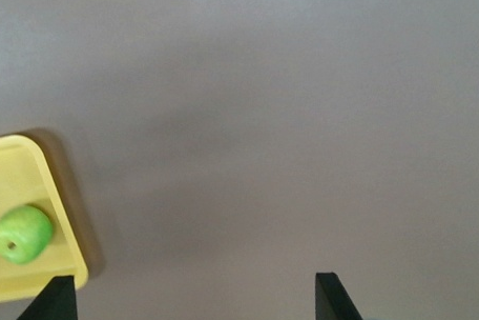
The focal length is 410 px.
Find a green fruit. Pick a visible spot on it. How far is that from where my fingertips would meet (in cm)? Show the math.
Where the fingertips would meet: pixel (196, 281), depth ~ 16.4 cm
Green fruit: pixel (23, 232), depth ~ 57.3 cm
Forward = object depth - fingertip depth = 57.3 - 16.4 = 40.9 cm
Right of the fingertips ~ -27.2 cm
Down from the fingertips ~ 8.0 cm
Total distance = sqrt(forward**2 + right**2 + down**2) = sqrt(40.9**2 + (-27.2)**2 + 8.0**2) = 49.8 cm
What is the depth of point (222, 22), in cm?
53.0
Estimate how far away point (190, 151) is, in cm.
59.0
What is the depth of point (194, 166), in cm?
59.8
